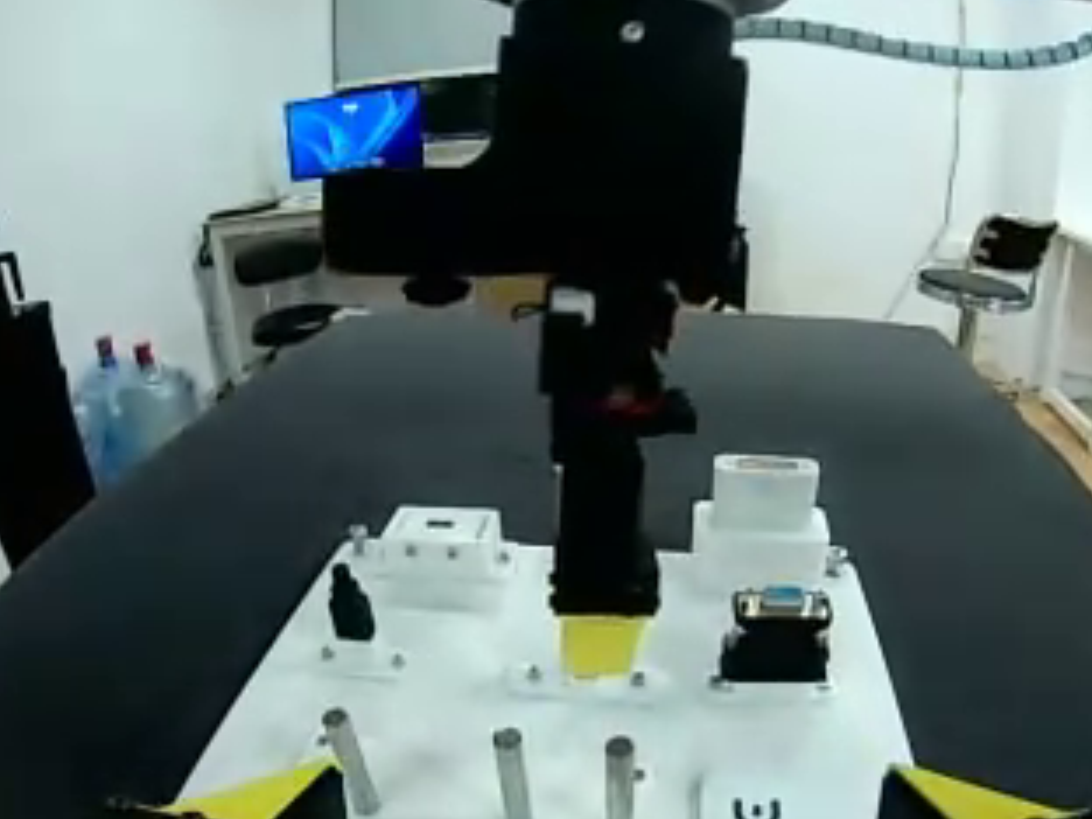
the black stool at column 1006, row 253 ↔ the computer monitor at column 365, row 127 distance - 252.8 centimetres
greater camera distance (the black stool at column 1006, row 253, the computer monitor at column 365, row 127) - the computer monitor
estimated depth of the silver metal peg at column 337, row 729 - 19.6 centimetres
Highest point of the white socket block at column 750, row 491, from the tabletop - 6.3 centimetres
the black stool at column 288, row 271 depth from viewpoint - 210.4 centimetres
